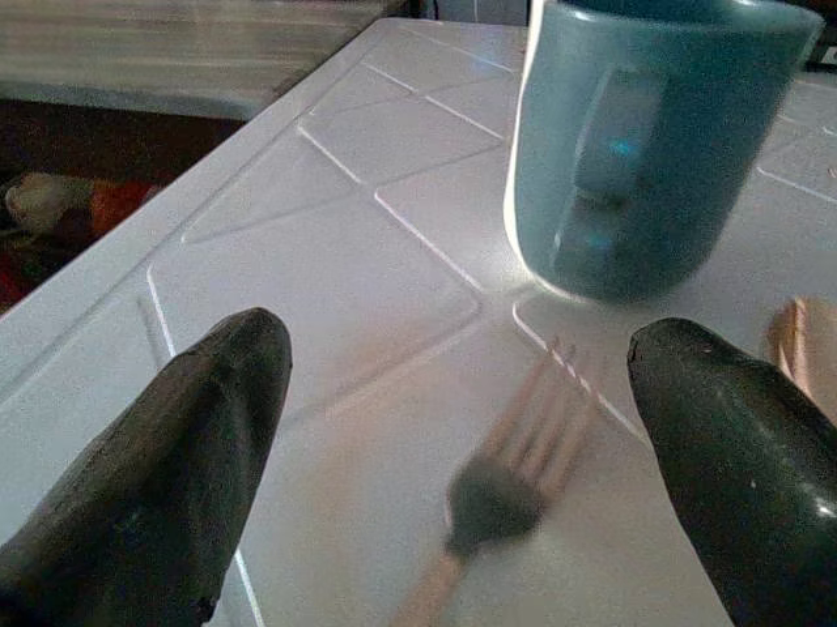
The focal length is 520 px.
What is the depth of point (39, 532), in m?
0.05
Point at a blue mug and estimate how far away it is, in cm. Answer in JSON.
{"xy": [641, 144], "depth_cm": 13.7}
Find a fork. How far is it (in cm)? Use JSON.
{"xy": [505, 477], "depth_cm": 12.8}
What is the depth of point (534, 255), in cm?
18.1
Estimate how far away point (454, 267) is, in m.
0.20
